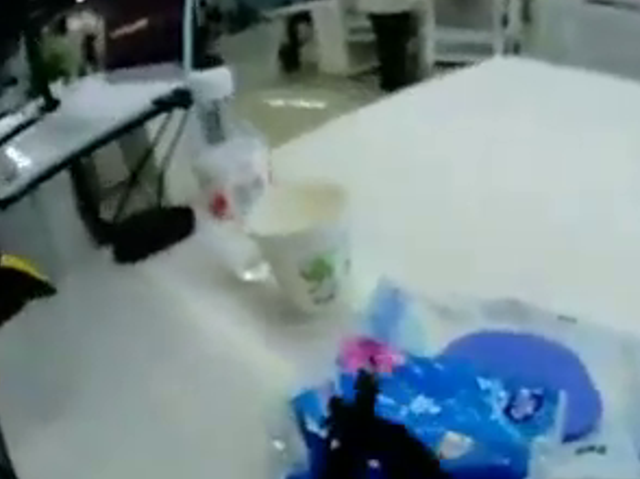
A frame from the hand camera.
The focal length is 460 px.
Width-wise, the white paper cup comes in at 2.4 inches.
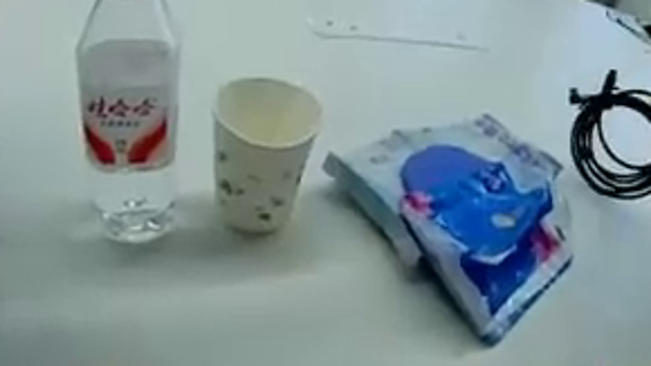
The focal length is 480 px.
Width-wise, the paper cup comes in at 2.0 inches.
